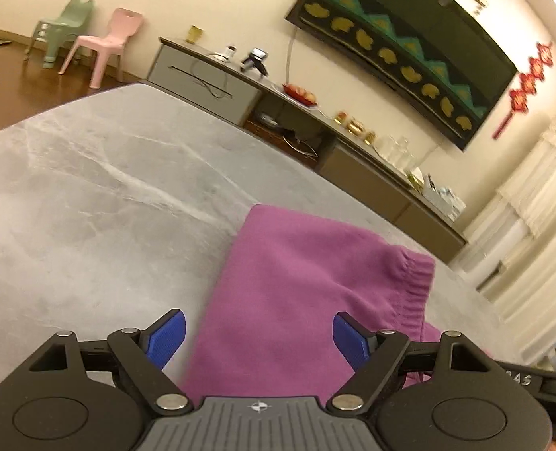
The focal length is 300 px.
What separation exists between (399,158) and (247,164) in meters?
1.527

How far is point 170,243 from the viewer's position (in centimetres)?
25.1

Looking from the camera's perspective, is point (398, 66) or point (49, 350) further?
point (398, 66)

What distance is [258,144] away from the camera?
0.580 meters

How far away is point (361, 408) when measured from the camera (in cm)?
5.6

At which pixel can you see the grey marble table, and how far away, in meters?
(84, 202), 0.225 meters

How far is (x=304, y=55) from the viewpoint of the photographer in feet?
5.286

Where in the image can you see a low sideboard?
[303, 110]

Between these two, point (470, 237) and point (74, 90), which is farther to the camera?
point (470, 237)

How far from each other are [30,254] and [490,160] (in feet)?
7.999

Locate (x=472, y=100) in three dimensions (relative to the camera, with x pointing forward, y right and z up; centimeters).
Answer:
(152.1, 125.7, 82.8)

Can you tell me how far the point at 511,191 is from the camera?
157.8 cm

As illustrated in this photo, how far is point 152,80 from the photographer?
4.635 ft

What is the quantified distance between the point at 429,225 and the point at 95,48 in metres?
2.294

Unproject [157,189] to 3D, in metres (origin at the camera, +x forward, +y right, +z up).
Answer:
(0.299, -0.126, 0.040)

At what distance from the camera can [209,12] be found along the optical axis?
1.484 m

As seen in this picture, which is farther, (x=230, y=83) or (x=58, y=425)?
(x=230, y=83)

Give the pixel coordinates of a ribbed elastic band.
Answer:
(414, 289)

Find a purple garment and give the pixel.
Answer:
(295, 293)

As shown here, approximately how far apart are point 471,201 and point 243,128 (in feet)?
5.753

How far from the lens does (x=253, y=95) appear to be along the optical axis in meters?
1.442
